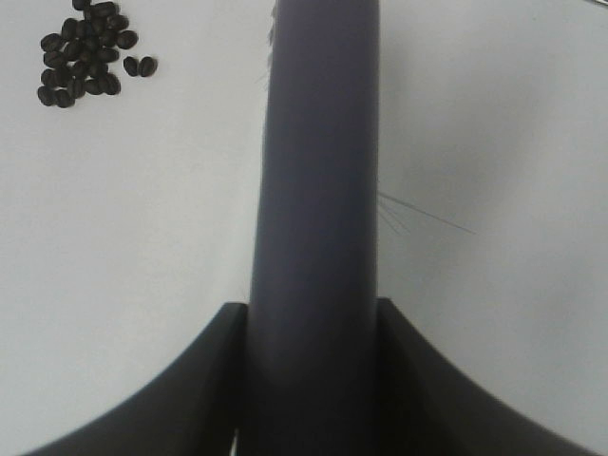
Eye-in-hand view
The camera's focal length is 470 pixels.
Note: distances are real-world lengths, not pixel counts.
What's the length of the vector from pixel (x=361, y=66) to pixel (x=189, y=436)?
83 millimetres

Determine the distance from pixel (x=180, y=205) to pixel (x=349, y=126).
157 millimetres

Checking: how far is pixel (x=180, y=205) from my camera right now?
243 millimetres

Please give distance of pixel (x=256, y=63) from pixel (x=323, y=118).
150 millimetres

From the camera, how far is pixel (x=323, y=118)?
104 millimetres

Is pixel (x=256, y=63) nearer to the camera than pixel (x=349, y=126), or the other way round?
Pixel (x=349, y=126)

